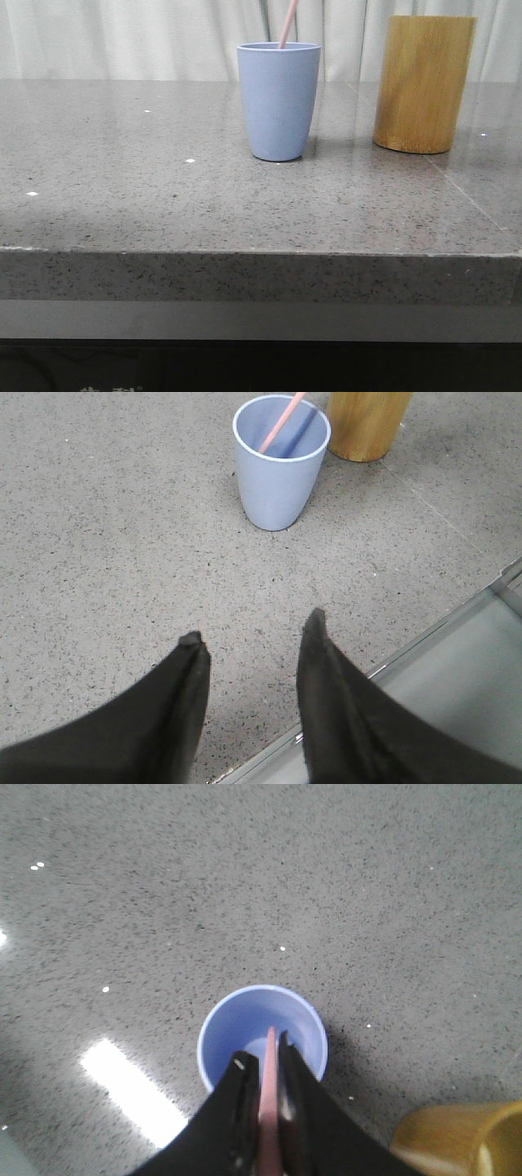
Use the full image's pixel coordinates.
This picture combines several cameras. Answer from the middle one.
camera range to the chopstick at pixel <278, 427> - 33.9 cm.
sensor-to-pixel <492, 489> distance - 44.3 cm.
the blue cup at pixel <281, 463> depth (from camera) - 30.2 cm.
the chopstick at pixel <278, 427> → pixel <366, 483> length - 14.3 cm.
pixel <358, 694> distance from viewpoint - 8.4 cm.
farther of pixel <366, 483> and pixel <115, 658> - Pixel <366, 483>.
